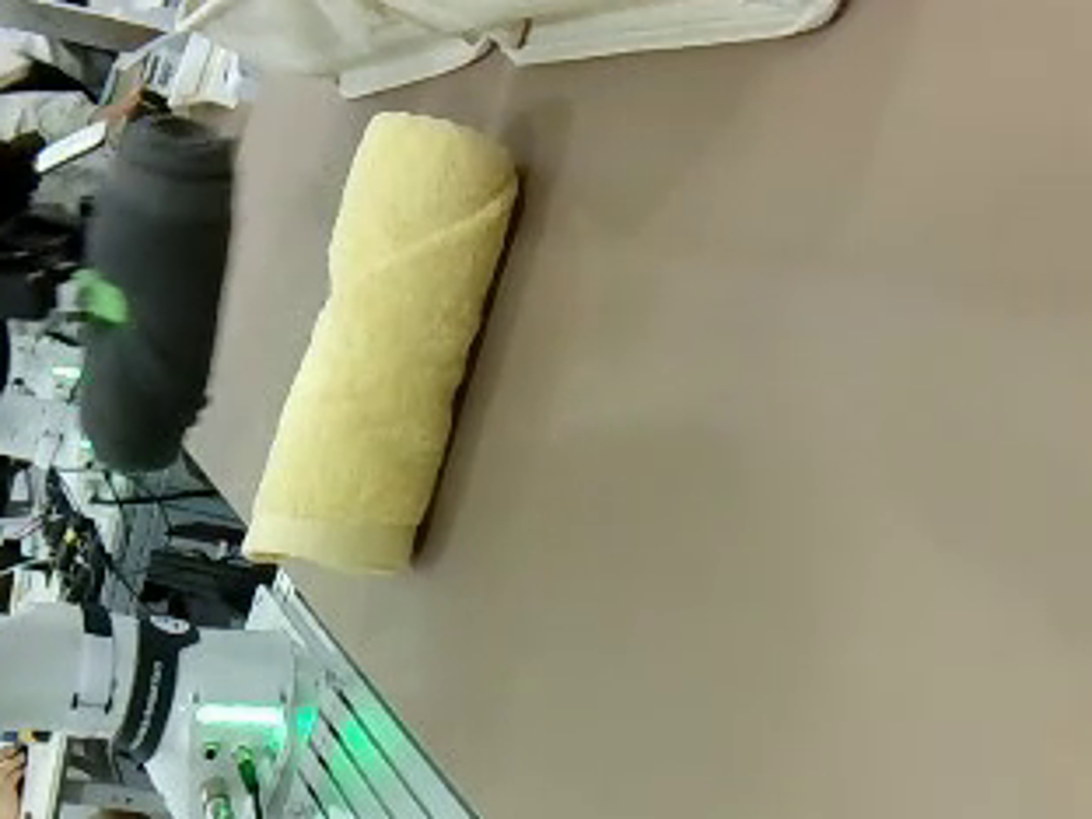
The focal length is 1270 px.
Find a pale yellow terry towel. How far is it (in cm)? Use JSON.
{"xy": [428, 194], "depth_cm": 55.0}
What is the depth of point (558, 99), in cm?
57.6
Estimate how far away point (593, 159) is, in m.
0.536
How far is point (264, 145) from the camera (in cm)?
107.9
